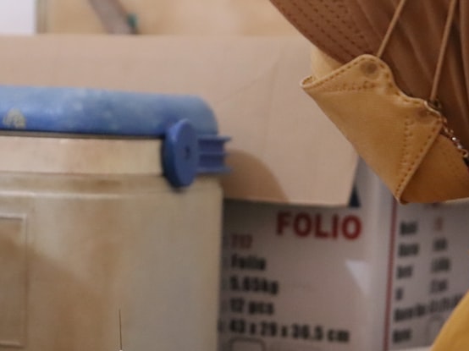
<question>So how far away from us is the face mask at <394, 133> in this picture?</question>
<answer>1.01 m</answer>
<question>Tell me: the cardboard box at <280, 227> or the blue cooler lid at <63, 116>, which is nearer the camera?</question>
<answer>the blue cooler lid</answer>
